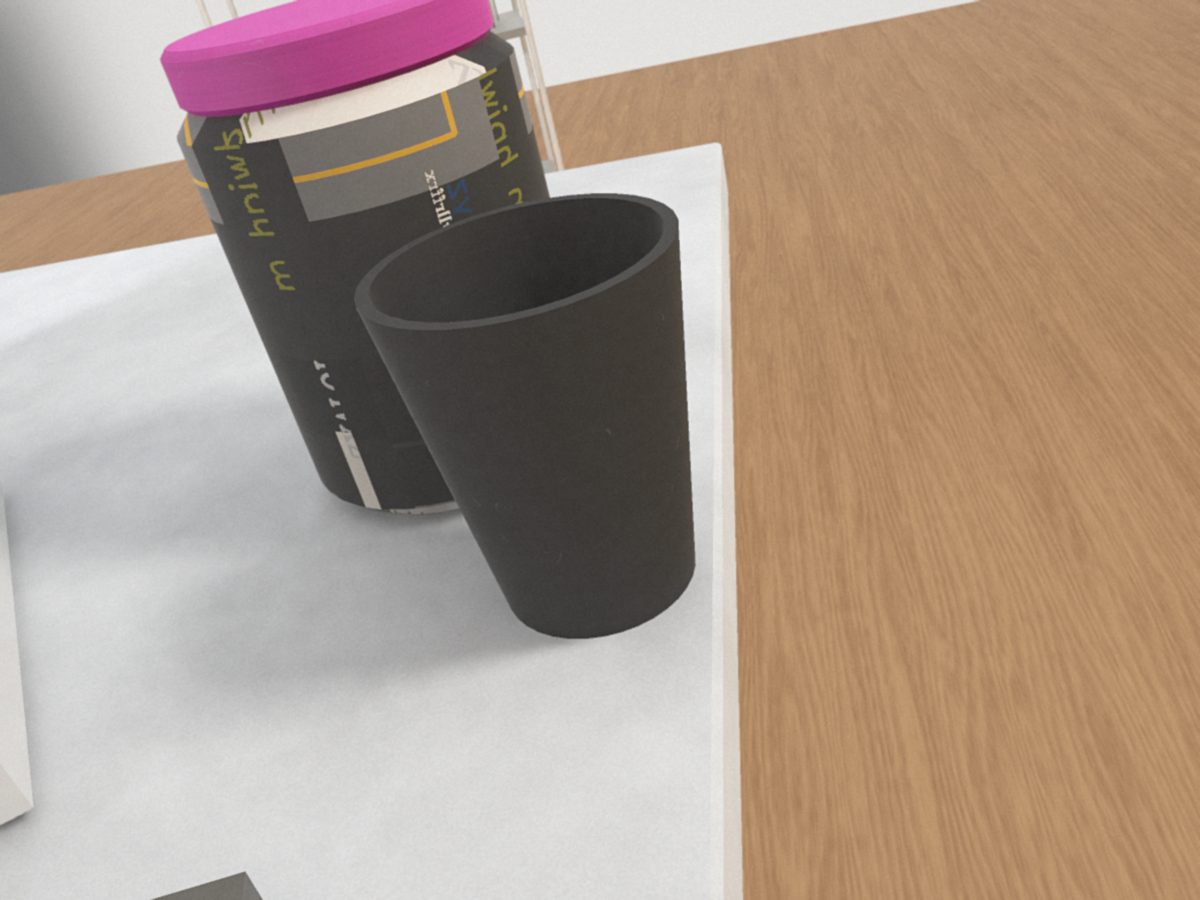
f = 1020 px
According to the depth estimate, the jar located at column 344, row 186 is 23.1 centimeters from the camera.
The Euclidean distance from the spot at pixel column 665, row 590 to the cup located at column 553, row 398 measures 6.2 centimeters.
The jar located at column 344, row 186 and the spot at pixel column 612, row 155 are 322.4 centimeters apart.
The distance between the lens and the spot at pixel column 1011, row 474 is 146.8 centimeters.
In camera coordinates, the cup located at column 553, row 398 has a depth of 18.7 centimeters.
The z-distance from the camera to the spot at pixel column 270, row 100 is 22.5 centimeters.
